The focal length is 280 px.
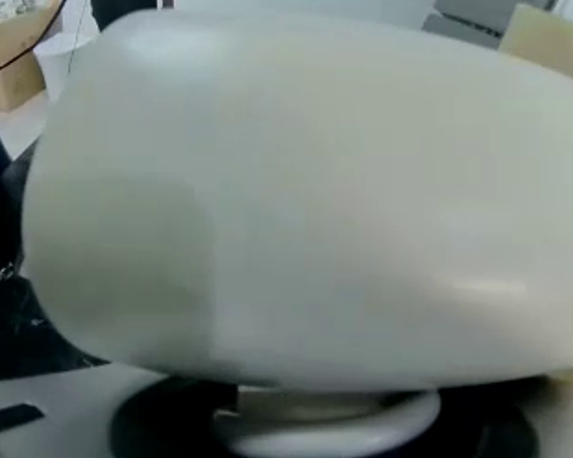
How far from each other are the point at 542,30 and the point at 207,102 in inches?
10.61

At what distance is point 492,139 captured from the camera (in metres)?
0.043

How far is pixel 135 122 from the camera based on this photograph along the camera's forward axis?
0.052 metres

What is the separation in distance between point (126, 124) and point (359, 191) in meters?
0.048

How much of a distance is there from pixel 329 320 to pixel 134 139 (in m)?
0.053

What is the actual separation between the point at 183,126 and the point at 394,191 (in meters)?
0.041

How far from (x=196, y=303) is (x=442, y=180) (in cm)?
5.4

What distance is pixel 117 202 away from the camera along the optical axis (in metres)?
0.054

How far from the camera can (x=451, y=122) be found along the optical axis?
0.145ft

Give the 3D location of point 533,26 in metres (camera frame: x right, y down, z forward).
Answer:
(0.201, -0.169, 0.142)

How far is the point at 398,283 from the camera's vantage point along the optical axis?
48 millimetres

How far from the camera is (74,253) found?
5.7cm

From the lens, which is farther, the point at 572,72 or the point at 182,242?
the point at 572,72

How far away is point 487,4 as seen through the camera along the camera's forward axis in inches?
17.56

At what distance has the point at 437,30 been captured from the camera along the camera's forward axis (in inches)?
24.43

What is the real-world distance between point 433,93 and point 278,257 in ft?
0.142

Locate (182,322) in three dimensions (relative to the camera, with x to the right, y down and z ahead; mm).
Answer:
(-23, 20, 60)

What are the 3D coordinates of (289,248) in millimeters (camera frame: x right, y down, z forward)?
(0, 3, 50)

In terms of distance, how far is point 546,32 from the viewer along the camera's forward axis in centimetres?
13.1

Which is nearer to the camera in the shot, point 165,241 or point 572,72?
point 165,241

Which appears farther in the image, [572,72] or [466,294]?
[572,72]
